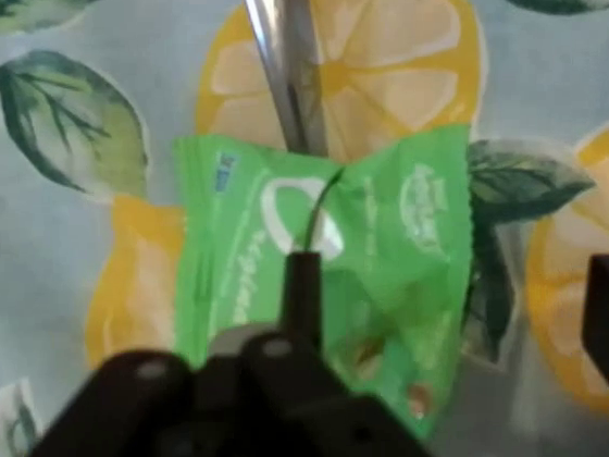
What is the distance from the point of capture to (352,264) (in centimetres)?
16.9

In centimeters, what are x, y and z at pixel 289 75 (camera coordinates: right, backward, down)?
(-0.4, -21.0, -4.1)

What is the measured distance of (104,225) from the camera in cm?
23.1

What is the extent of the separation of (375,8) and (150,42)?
0.063 m

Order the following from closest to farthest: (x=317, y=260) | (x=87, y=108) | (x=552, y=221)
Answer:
1. (x=317, y=260)
2. (x=552, y=221)
3. (x=87, y=108)

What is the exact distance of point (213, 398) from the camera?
0.391 ft

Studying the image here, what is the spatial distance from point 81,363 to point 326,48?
116mm

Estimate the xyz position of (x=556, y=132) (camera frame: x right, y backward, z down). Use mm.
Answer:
(64, -201, -24)

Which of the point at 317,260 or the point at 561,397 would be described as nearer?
the point at 317,260

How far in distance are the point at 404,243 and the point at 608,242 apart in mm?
63

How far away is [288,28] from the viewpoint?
209 millimetres

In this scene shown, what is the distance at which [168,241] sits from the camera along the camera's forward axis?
0.744 ft

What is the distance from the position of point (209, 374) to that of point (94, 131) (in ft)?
0.405

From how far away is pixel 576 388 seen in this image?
207 millimetres

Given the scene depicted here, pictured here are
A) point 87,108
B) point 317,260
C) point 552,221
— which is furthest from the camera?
point 87,108

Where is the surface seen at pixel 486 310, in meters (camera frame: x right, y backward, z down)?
(0.048, -0.210, 0.022)

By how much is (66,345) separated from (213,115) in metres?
0.081

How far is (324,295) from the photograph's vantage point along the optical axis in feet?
0.546

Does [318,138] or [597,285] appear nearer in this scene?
[597,285]

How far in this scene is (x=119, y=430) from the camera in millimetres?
103

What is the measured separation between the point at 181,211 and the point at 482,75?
0.090 meters

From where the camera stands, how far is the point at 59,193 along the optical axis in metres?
0.233
